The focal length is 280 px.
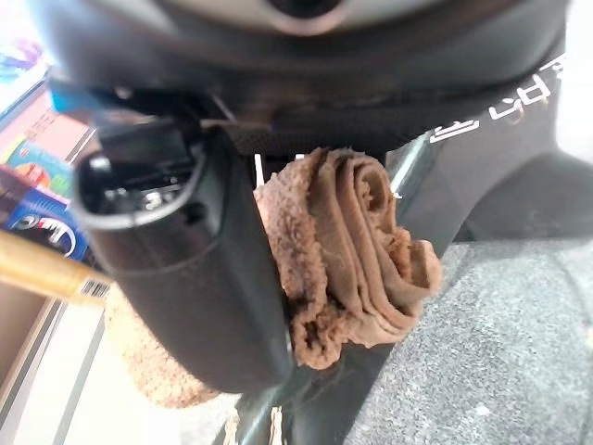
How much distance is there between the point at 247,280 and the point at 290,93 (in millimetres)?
42

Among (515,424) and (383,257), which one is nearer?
(383,257)

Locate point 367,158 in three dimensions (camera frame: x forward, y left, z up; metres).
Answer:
(0.080, -0.020, 0.020)

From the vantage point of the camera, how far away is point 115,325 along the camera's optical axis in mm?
109

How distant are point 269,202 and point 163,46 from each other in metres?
0.049

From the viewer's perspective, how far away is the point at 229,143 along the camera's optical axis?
6.4 centimetres

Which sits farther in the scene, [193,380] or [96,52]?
[193,380]

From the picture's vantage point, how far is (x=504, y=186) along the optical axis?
0.164 metres

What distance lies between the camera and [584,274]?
0.130m

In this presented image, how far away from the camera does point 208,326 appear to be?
6.9 centimetres

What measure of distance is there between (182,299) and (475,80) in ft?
0.248

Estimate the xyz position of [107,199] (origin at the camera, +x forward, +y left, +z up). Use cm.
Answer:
(5.6, 3.8, 0.6)

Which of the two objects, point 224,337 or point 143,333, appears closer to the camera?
point 224,337

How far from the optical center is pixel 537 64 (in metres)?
0.054

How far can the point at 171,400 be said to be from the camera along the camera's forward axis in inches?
3.75

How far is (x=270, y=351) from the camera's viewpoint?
3.05 inches

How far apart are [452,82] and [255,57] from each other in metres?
0.038
